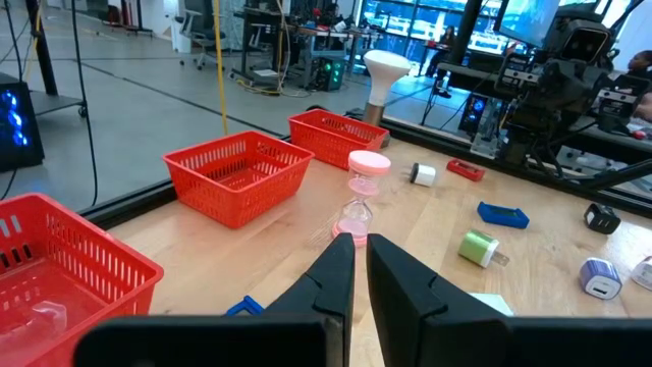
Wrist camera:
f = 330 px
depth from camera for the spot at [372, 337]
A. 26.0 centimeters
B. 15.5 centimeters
A.
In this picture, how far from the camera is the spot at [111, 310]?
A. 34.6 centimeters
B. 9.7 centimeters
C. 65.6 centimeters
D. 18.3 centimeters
D.
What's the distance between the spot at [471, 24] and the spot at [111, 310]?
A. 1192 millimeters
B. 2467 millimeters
A.
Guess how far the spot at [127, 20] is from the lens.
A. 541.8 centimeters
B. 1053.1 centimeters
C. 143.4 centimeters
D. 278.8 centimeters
A.
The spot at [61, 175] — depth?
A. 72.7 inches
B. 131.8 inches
A.
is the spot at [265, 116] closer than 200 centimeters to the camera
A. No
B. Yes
A.
